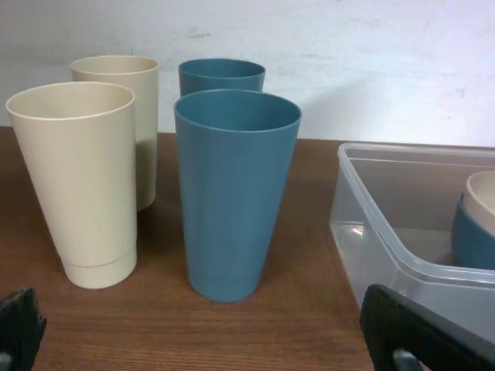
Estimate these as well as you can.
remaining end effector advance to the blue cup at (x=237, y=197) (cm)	13.1
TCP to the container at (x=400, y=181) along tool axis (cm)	25.9
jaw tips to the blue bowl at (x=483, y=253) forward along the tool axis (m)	0.162
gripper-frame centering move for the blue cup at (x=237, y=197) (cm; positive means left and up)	[-2.3, -3.5]
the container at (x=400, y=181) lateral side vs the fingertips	right
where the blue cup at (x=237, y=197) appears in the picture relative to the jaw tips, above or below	above
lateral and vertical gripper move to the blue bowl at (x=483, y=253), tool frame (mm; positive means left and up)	[-241, -106]
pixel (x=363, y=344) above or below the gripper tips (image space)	below
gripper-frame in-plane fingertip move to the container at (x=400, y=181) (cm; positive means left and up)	[-21.4, -8.4]
